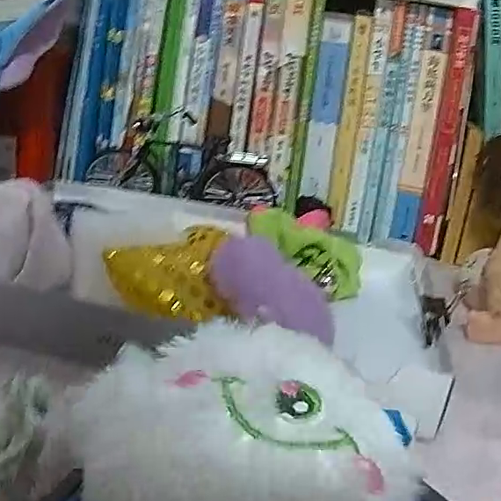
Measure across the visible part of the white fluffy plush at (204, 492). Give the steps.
Actual size ≈ 7.3 cm
Opposite edges: (82, 499), (421, 482)
Size in the image = √((421 - 82)² + (499 - 482)²) = 339 px
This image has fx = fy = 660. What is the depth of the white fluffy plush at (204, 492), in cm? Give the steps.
Depth = focal length × actual size / size in the image = 660 × 7.3 / 339 = 14.2 cm
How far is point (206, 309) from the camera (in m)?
0.325
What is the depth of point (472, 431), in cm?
31.6
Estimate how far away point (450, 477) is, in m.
0.277
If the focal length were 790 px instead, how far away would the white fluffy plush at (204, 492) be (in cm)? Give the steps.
Depth = focal length × actual size / size in the image = 790 × 7.3 / 339 = 17.0 cm
